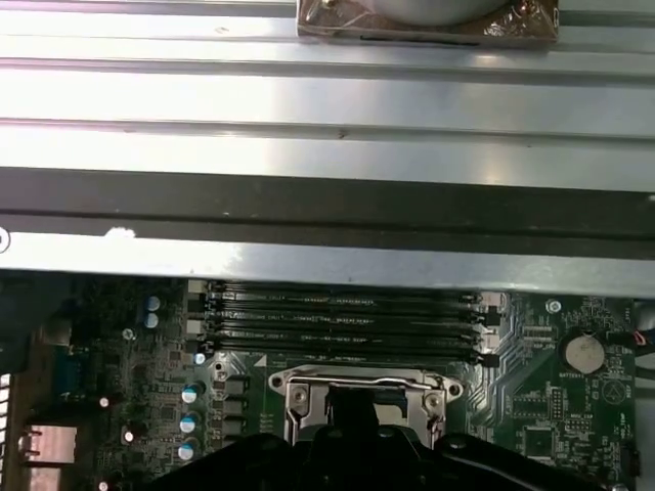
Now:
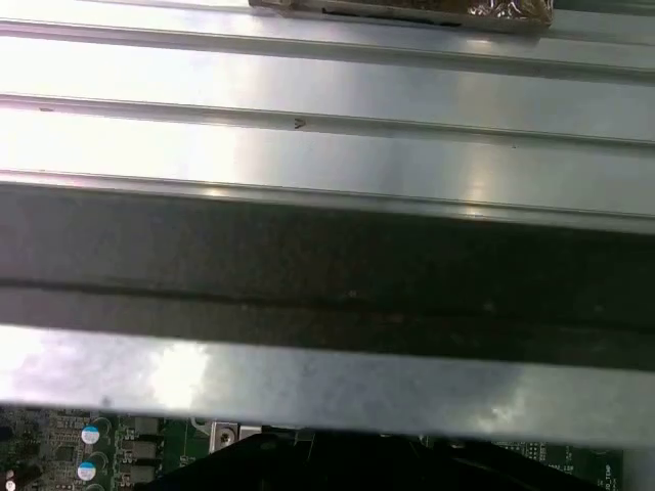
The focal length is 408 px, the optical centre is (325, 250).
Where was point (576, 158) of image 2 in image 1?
[585, 153]
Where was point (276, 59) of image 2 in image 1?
[322, 80]
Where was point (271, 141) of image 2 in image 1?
[321, 149]
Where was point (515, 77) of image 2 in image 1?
[528, 86]
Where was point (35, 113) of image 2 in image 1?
[121, 134]
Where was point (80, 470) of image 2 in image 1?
[182, 424]
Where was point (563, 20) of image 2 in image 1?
[570, 36]
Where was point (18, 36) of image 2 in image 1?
[108, 71]
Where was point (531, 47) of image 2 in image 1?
[542, 60]
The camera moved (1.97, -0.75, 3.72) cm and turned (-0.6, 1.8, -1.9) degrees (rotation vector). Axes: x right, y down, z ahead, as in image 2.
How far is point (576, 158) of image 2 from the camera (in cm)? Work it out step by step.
Same point in image 1: (585, 153)
Lens distortion: small
With the camera's turn undone = (585, 153) rotated by (0.6, -1.8, 1.9) degrees = (571, 159)
Disparity in x = 571 − 576 = -5 px, too small to triangulate
Estimated depth ≈ 21.5 cm
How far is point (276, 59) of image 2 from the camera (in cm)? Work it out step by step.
Same point in image 1: (322, 80)
Lens distortion: small
With the camera's turn undone = (322, 80) rotated by (0.6, -1.8, 1.9) degrees = (315, 75)
Disparity in x = 315 − 276 = 39 px
Pixels from centre = 315 − 325 = -10 px
Depth = (focal length × move right − pixels from centre × move ahead) ÷ disparity = (408 × 1.97 − (-10) × 3.72) ÷ 39 = (803.76 − (-37.2)) ÷ 39 = 840.96 ÷ 39 = 21.6 cm
